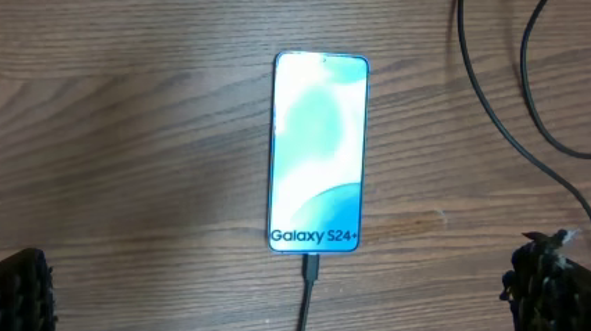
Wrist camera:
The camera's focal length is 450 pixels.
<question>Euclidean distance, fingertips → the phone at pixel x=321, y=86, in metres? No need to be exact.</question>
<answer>0.27 m</answer>
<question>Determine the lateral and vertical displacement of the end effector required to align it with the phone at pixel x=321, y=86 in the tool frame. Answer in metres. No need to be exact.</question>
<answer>right: 0.04 m, then down: 0.06 m</answer>
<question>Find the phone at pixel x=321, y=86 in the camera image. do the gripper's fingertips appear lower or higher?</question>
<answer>lower</answer>
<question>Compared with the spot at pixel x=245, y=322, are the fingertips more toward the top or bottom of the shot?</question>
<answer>top</answer>
